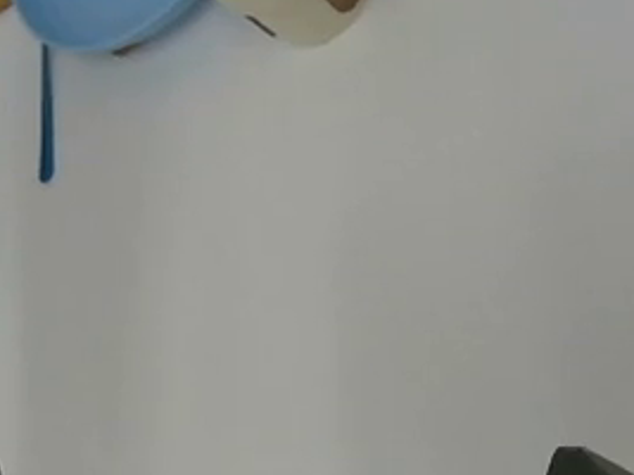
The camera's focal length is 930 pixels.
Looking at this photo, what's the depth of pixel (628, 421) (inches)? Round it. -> 14in
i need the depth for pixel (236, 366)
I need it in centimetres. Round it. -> 47cm
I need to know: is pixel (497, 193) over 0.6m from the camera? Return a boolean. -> false
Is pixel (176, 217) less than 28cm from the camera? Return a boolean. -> false
